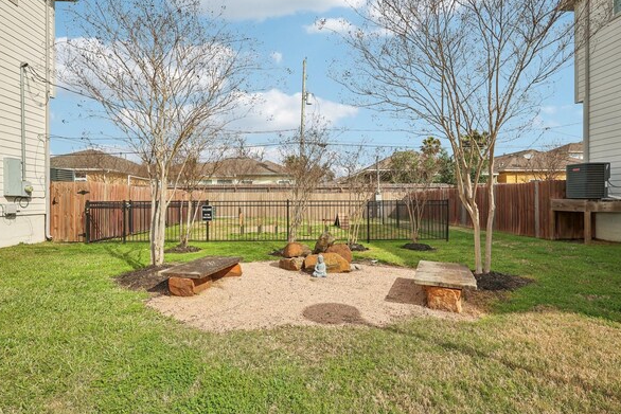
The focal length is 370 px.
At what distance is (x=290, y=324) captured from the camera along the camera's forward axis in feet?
13.1

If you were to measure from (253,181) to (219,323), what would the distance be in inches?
1299

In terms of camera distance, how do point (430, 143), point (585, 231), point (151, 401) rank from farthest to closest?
point (430, 143) → point (585, 231) → point (151, 401)

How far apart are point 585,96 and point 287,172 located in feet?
30.5

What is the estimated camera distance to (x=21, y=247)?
30.5ft

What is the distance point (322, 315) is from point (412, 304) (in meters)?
1.26

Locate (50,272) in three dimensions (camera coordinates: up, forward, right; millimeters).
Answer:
(-1113, 6307, -4416)

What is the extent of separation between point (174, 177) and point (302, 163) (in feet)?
17.4

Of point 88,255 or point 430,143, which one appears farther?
point 430,143

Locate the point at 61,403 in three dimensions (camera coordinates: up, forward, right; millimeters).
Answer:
(-1270, 2413, -1602)

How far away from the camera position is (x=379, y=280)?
618 centimetres

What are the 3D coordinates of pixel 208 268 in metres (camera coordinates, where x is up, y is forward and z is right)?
(-0.86, 5.21, -1.43)

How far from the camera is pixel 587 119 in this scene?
1121cm

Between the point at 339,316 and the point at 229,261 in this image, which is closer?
the point at 339,316

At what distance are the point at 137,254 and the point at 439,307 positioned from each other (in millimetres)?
6828

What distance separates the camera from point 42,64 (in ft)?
34.3

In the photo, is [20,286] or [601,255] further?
[601,255]

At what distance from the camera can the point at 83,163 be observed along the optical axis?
3035 cm

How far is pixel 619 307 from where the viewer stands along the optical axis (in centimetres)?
449

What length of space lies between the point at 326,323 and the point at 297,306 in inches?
28.2

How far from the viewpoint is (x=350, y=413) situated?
2.32 m

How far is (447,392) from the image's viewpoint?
2.56 metres

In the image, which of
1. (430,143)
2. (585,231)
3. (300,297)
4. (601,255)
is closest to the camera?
(300,297)
